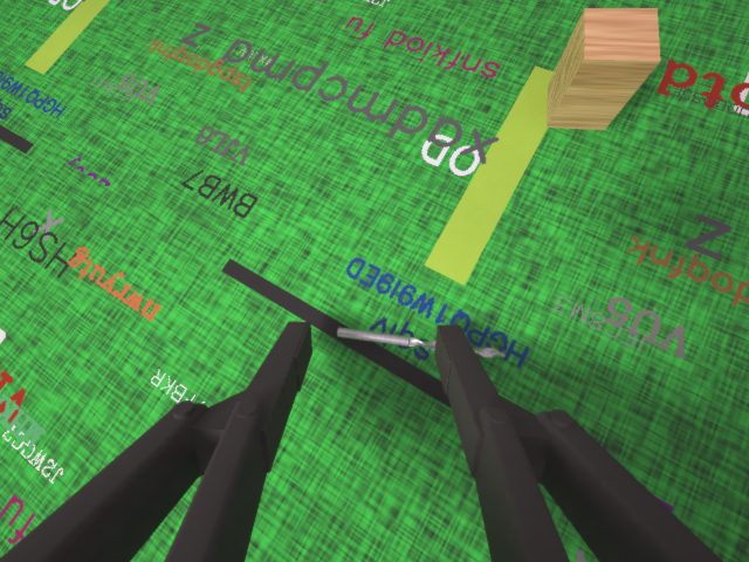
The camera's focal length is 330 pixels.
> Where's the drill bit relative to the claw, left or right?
Measured against the claw, the drill bit lies right.
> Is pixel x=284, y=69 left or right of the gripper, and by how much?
To line the gripper up with pixel x=284, y=69, it needs to move 50 millimetres to the left.
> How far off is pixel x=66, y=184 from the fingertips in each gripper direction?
For the tool tip to get to pixel x=66, y=184, move it 167 millimetres to the left, 50 millimetres up and 73 millimetres forward.
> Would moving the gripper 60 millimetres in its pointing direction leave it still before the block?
No.
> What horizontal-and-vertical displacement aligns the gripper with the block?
To point right at the block, I need to shift 85 millimetres to the right and 96 millimetres up.
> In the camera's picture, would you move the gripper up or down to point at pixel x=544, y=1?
To line up on pixel x=544, y=1, the camera view shows the gripper should go up.
